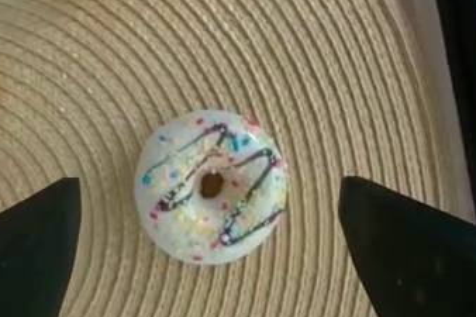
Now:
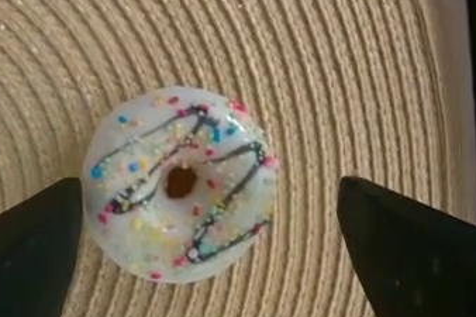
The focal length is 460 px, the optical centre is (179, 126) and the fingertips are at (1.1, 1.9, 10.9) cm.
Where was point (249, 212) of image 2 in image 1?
[267, 203]
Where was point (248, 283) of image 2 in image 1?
[274, 264]
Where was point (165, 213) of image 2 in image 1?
[201, 209]
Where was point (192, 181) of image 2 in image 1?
[220, 182]
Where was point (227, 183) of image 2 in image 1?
[247, 183]
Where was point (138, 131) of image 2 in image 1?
[175, 147]
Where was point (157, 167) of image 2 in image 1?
[192, 173]
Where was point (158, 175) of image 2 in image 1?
[193, 180]
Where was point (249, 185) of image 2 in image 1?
[265, 182]
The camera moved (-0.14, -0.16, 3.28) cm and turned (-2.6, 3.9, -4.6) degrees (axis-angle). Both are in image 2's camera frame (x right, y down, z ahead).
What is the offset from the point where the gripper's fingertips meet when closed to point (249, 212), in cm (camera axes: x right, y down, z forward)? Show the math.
Same point in image 1: (267, 203)
Lens distortion: small
Without the rotation = (267, 203) rotated by (2.6, -3.9, 4.6) degrees = (229, 186)
Parallax in y = 186 − 212 = -26 px
Pixels from centre = 186 − 126 = 60 px
Depth = (focal length × move down − pixels from centre × move ahead) / parallax = (460 × (-0.16) − 60 × 3.28) / (-26) = (-73.6 − 196.8) / (-26) = -270.4 / (-26) = 10.4 cm
Right of the camera = (x − centre x) × depth / focal length = (249 − 179) × 10.4 / 460 = 1.6 cm
Down from the camera = (y − centre y) × depth / focal length = (212 − 126) × 10.4 / 460 = 1.9 cm
Offset = (right, down, depth) − fingertips = (1.6, 1.9, 10.4) − (1.1, 1.9, 10.9) = (0.5, 0.0, -0.5) cm
Would closing now pinch that exact spot? yes
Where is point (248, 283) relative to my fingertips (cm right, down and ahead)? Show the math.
Same point in image 1: (274, 264)
Lens distortion: small
Without the rotation = (274, 264) rotated by (2.6, -3.9, 4.6) degrees = (231, 246)
Parallax in y = 246 − 283 = -37 px
Pixels from centre = 246 − 126 = 120 px
Depth = (focal length × move down − pixels from centre × move ahead) / parallax = (460 × (-0.16) − 120 × 3.28) / (-37) = (-73.6 − 393.6) / (-37) = -467.2 / (-37) = 12.6 cm
Right of the camera = (x − centre x) × depth / focal length = (248 − 179) × 12.6 / 460 = 1.9 cm
Down from the camera = (y − centre y) × depth / focal length = (283 − 126) × 12.6 / 460 = 4.3 cm
Offset = (right, down, depth) − fingertips = (1.9, 4.3, 12.6) − (1.1, 1.9, 10.9) = (0.8, 2.4, 1.7) cm
Would closing now pinch that exact spot? no
